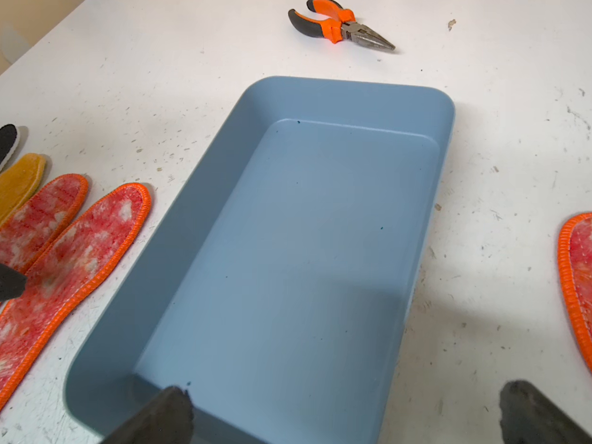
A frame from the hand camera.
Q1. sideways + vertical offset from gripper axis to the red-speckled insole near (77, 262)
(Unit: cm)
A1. Left 22.9 centimeters and down 6.3 centimeters.

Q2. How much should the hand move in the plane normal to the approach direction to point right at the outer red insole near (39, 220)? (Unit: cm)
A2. Left 29.7 centimeters and down 4.9 centimeters.

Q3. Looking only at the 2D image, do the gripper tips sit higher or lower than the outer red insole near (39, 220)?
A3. Lower.

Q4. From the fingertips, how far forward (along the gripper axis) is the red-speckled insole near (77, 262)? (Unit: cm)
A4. 16.9 centimeters.

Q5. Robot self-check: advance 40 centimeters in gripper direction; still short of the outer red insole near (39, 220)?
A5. No.

